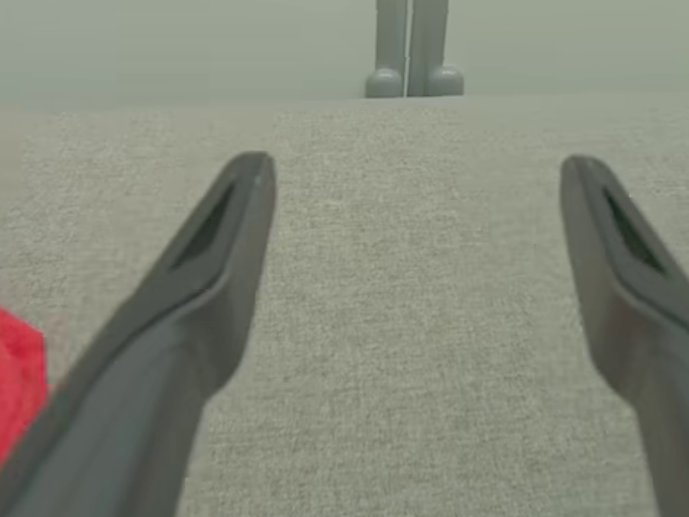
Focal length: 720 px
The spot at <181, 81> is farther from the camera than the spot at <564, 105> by 0.31 m.
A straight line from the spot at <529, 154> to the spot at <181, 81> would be 0.47 m long.
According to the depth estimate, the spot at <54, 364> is 0.26 m from the camera.
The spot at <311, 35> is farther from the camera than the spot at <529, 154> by 0.35 m.
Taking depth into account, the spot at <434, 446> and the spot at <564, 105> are 0.26 m apart.
